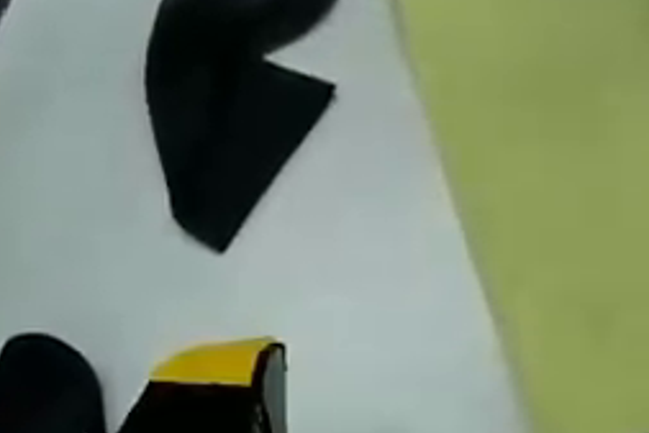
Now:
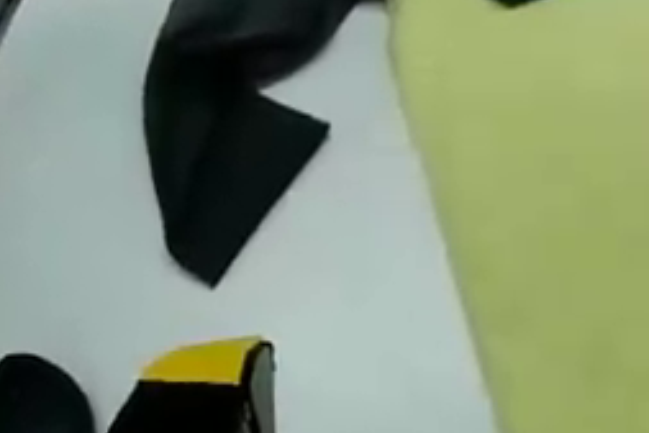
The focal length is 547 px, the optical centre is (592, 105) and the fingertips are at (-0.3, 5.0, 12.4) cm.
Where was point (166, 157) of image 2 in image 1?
[170, 128]
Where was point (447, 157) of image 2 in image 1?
[454, 116]
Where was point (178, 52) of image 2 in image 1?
[178, 24]
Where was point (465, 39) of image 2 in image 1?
[469, 1]
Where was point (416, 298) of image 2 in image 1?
[428, 255]
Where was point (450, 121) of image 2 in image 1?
[456, 79]
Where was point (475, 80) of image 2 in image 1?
[480, 39]
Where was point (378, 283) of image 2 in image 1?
[389, 241]
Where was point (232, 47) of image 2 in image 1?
[234, 16]
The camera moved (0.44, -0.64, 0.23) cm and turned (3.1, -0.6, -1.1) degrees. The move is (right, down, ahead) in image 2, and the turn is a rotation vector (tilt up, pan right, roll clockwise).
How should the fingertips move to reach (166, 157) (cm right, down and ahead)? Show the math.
In image 1: (170, 128)
Lens distortion: too large to triangulate
Estimated depth ≈ 18.9 cm
Right of the camera ≈ -19.0 cm
Down from the camera ≈ 2.3 cm
Offset = (right, down, depth) − fingertips = (-19.0, 2.3, 18.9) − (-0.3, 5.0, 12.4) = (-18.7, -2.7, 6.5) cm
Between the fingers? no
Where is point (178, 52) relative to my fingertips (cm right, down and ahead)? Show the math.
In image 1: (178, 24)
Lens distortion: too large to triangulate
Estimated depth ≈ 21.1 cm
Right of the camera ≈ -20.3 cm
Down from the camera ≈ -2.6 cm
Offset = (right, down, depth) − fingertips = (-20.3, -2.6, 21.1) − (-0.3, 5.0, 12.4) = (-20.0, -7.6, 8.7) cm
Between the fingers? no
